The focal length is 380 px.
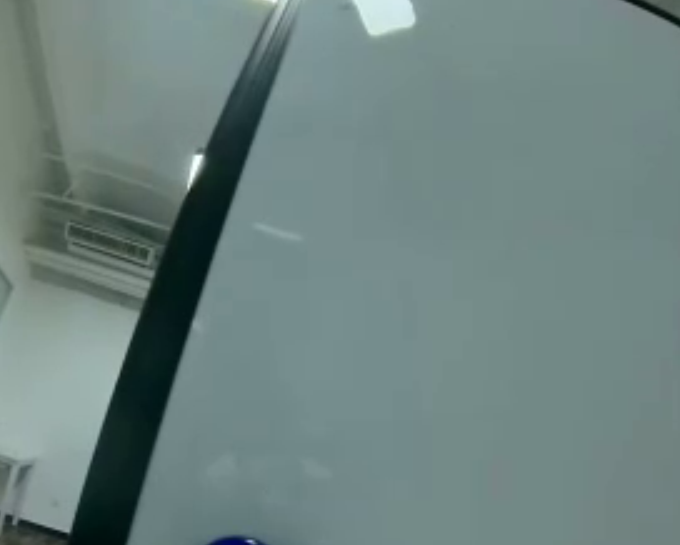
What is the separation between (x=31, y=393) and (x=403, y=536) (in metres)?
3.905

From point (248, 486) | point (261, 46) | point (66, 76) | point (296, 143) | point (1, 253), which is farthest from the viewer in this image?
point (1, 253)

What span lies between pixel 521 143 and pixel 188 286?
7.30 inches

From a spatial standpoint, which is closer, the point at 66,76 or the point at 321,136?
the point at 321,136

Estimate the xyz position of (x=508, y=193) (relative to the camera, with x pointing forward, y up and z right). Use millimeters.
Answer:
(187, 39, 81)

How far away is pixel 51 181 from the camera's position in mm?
2959

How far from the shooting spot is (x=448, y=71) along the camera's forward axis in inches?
9.38

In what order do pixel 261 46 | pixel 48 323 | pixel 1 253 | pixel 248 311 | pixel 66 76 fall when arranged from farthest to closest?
1. pixel 48 323
2. pixel 1 253
3. pixel 66 76
4. pixel 261 46
5. pixel 248 311

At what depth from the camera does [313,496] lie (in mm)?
112

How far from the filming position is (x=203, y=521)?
0.338 feet

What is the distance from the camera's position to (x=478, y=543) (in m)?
0.108

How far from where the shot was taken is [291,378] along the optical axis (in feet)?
0.437

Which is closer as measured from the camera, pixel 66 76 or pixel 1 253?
pixel 66 76

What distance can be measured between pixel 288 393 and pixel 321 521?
0.046 meters

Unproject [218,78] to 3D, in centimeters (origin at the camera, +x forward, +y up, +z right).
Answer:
(220.2, 120.6, -66.9)

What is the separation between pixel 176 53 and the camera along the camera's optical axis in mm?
2077

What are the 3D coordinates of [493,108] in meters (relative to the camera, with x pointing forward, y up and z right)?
(0.221, 0.095, 0.089)

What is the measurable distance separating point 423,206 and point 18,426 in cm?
391.0

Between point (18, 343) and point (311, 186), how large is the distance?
13.070 ft

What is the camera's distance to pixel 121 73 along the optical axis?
217.0 cm

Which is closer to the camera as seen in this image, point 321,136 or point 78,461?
point 321,136

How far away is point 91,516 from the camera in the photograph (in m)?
0.096

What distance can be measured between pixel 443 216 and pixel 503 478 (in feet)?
0.360
